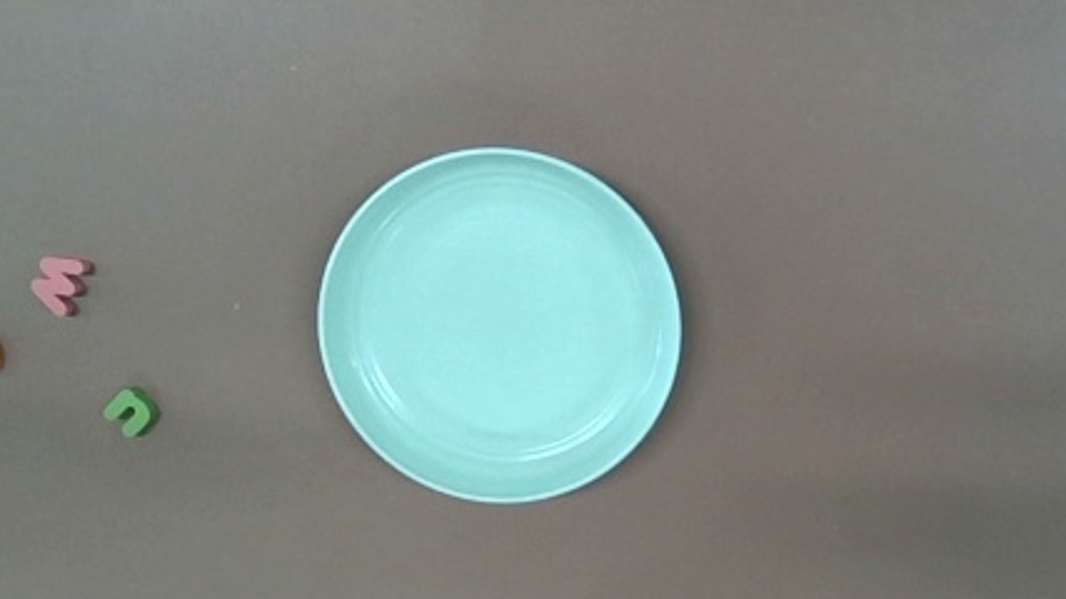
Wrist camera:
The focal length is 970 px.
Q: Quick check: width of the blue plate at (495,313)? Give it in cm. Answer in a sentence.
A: I'd say 19.9 cm.
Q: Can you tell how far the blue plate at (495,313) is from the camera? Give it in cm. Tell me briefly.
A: Approximately 54.4 cm.
